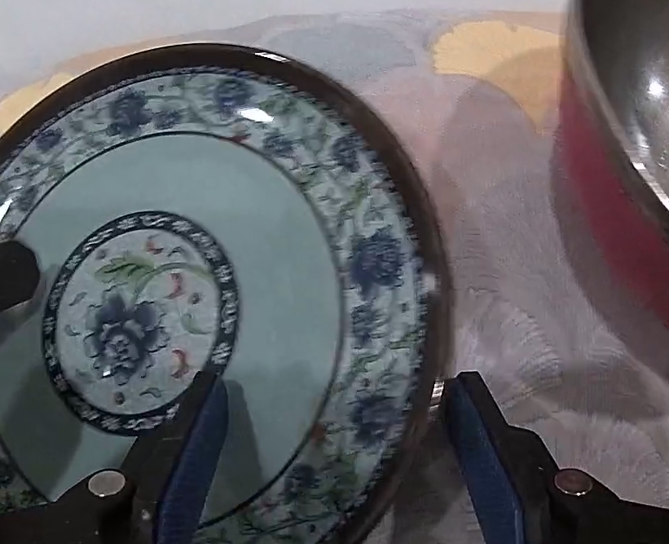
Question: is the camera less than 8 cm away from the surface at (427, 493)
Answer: no

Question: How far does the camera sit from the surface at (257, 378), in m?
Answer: 0.124

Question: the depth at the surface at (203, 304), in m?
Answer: 0.132

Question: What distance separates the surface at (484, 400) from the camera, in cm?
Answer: 10.0

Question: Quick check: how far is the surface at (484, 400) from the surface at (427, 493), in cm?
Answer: 3.2

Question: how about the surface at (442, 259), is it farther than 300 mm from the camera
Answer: no

